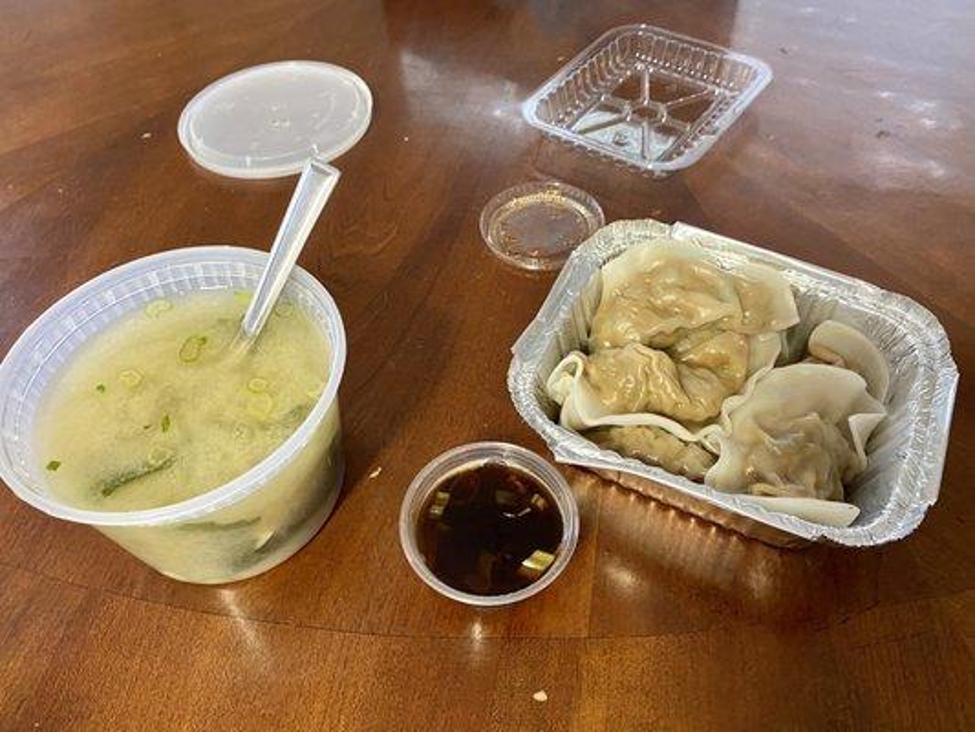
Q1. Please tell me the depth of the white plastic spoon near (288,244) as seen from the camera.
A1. It's roughly 0.464 meters from the lens.

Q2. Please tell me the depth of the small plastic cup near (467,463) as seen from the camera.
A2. It's roughly 0.495 meters from the lens.

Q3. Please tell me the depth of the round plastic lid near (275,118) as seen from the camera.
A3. It's roughly 0.664 meters from the lens.

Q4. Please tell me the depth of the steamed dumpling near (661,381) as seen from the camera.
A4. It's roughly 0.504 meters from the lens.

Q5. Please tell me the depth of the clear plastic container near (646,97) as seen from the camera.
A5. It's roughly 0.681 meters from the lens.

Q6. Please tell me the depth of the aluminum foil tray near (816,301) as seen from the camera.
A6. It's roughly 0.526 meters from the lens.

